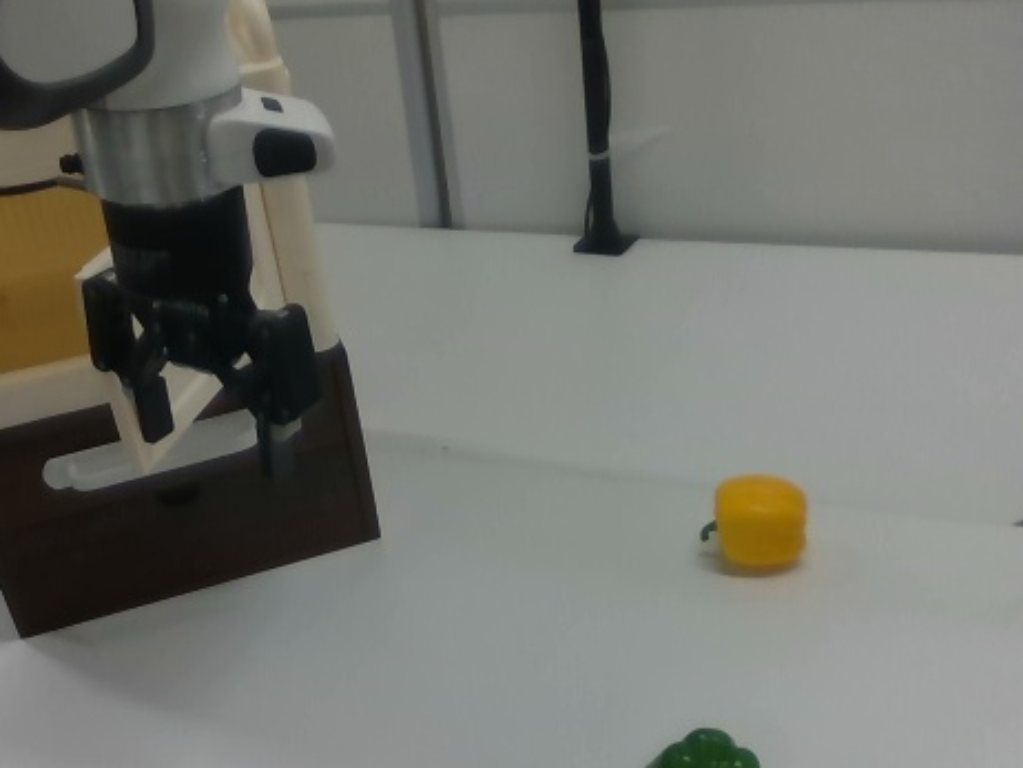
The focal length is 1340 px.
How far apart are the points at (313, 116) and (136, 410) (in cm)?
21.9
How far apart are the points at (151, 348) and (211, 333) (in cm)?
4.5
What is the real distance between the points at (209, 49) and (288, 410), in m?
0.192
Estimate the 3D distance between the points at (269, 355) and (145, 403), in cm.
11.9
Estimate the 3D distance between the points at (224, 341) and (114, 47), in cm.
18.3
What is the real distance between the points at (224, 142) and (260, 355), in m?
0.131
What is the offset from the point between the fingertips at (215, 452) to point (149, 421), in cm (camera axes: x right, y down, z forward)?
-4.2, -1.9, 0.7
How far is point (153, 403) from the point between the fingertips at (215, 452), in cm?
4.9
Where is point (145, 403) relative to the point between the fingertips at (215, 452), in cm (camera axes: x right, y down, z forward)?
-4.3, -2.9, -0.1
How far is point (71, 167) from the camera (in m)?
0.702
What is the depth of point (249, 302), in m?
0.744
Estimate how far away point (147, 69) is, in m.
0.645
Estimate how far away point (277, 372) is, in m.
0.734
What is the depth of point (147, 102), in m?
0.656
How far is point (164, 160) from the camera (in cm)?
67.2
